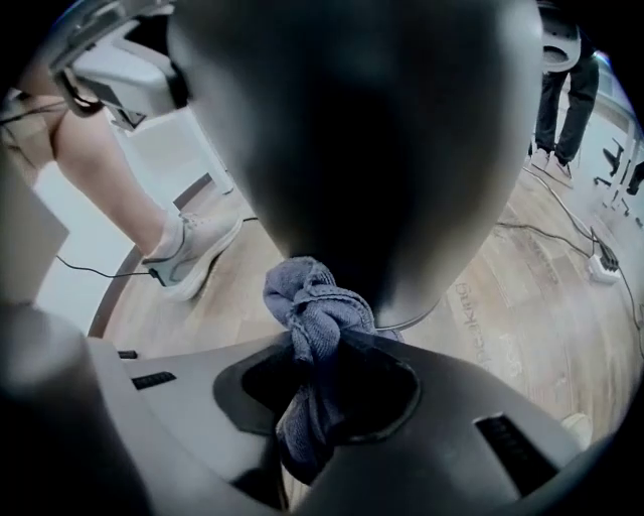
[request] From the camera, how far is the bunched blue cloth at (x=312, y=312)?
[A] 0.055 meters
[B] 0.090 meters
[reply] B
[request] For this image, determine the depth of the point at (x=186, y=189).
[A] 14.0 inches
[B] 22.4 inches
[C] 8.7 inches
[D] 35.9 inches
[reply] D
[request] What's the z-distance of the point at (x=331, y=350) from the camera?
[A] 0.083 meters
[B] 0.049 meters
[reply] A
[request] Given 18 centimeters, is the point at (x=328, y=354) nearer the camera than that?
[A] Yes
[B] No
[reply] A
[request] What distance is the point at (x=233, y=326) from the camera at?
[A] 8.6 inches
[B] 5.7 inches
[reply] A
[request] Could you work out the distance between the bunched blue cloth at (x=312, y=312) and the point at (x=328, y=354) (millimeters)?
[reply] 27 millimeters
